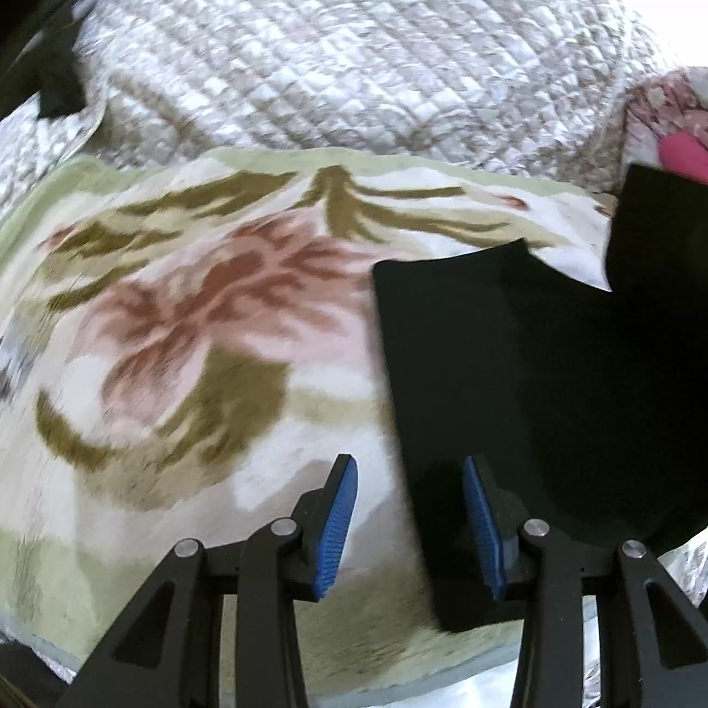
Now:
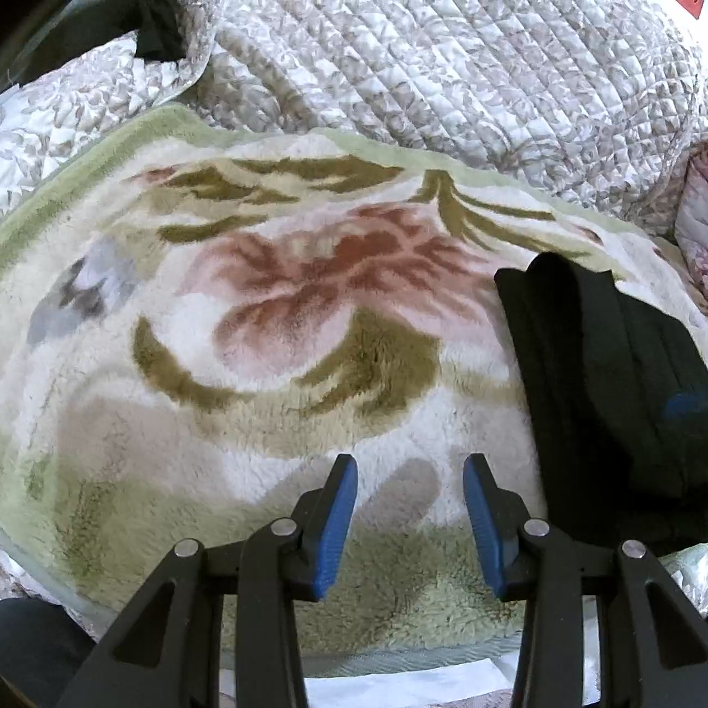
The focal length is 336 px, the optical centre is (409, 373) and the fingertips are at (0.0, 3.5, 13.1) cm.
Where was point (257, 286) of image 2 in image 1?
[136, 336]
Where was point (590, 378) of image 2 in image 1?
[473, 377]
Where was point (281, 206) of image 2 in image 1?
[162, 245]
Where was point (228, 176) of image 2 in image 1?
[111, 227]
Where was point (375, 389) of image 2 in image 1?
[217, 433]
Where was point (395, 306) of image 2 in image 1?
[244, 336]
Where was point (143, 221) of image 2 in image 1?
[40, 293]
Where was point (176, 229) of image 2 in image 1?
[64, 295]
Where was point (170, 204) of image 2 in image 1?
[59, 271]
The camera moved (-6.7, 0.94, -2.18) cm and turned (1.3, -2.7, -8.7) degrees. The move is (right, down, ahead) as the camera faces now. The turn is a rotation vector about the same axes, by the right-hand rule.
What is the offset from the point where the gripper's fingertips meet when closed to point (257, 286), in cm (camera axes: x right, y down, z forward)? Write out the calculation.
Same point in image 1: (136, 336)
Lens distortion: too large to triangulate
Depth ≈ 19.3 cm
Right of the camera ≈ -9.7 cm
Down from the camera ≈ -5.5 cm
Offset = (right, down, depth) - fingertips = (-9.7, -5.5, 19.3) - (0.0, 3.5, 13.1) = (-9.7, -9.0, 6.2) cm
Between the fingers? no
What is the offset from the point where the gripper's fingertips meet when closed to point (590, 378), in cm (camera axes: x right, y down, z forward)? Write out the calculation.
Same point in image 1: (473, 377)
Lens distortion: too large to triangulate
Depth ≈ 14.9 cm
Right of the camera ≈ 8.9 cm
Down from the camera ≈ 0.2 cm
Offset = (right, down, depth) - fingertips = (8.9, 0.2, 14.9) - (0.0, 3.5, 13.1) = (8.9, -3.3, 1.8) cm
Between the fingers? no
